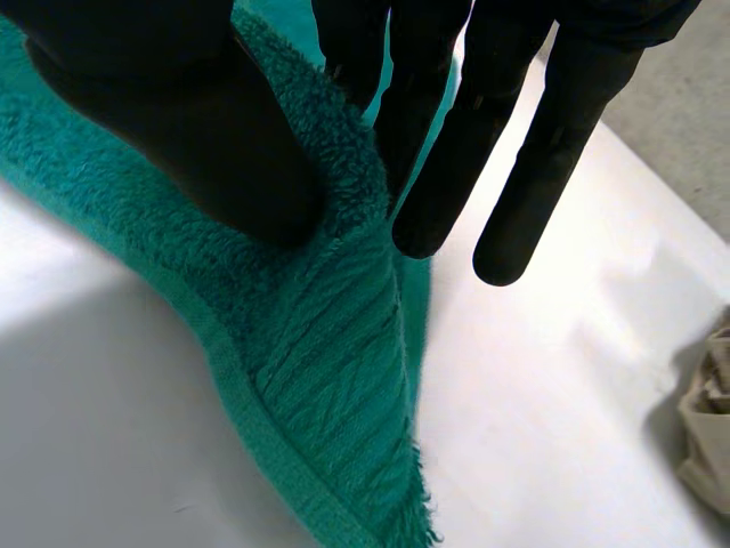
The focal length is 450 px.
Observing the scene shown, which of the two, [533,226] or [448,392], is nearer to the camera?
[533,226]

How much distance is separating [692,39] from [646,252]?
288 mm

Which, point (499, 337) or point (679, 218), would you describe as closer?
point (499, 337)

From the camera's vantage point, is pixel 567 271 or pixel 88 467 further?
pixel 567 271

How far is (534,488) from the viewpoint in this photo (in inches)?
6.70

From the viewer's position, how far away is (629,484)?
0.646 feet

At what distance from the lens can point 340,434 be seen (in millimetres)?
104

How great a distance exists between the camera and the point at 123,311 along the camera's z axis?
136mm

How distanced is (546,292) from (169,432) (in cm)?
20.5

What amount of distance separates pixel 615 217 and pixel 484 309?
0.231 metres

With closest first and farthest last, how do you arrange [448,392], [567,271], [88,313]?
[88,313] < [448,392] < [567,271]

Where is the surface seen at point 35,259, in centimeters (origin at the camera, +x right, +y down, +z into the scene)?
(-9.5, -0.3, 13.1)

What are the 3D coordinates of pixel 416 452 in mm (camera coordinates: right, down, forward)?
(19, 62, 152)

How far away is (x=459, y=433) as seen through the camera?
6.60 inches

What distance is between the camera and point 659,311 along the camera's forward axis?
1.029ft

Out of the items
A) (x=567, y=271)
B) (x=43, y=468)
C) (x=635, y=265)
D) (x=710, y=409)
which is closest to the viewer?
(x=43, y=468)

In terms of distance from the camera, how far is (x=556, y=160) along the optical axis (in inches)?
4.61

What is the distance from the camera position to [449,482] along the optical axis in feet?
0.506

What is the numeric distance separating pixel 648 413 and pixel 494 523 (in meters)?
0.133

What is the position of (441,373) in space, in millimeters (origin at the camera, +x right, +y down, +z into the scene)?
(32, 41, 180)

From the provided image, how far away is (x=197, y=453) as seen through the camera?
12.3 cm

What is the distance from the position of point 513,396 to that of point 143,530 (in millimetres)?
146

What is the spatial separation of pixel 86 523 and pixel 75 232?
3.17 inches
